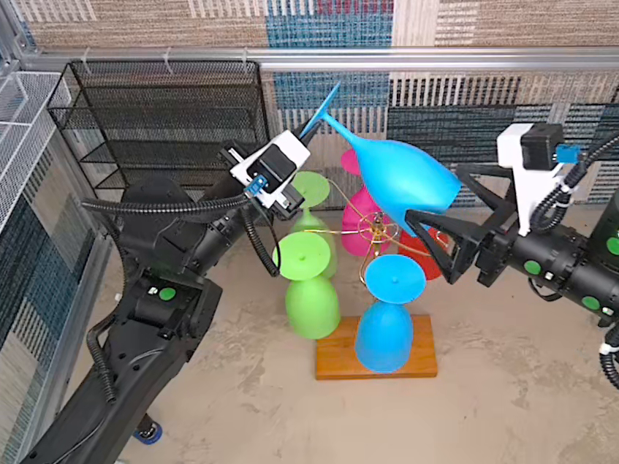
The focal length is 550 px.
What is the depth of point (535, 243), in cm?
49.4
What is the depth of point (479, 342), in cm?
102.3
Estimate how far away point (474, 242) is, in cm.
47.4
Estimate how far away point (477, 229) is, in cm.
47.9
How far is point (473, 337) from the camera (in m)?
1.028
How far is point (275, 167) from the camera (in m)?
0.552
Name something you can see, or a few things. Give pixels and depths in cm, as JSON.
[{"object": "wooden rack base", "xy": [333, 362], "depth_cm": 96.9}]
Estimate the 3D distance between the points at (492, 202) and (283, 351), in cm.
54.7
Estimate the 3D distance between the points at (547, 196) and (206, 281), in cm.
32.2
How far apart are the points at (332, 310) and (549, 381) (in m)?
0.433
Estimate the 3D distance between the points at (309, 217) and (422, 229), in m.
0.329
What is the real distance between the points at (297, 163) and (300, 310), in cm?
34.6
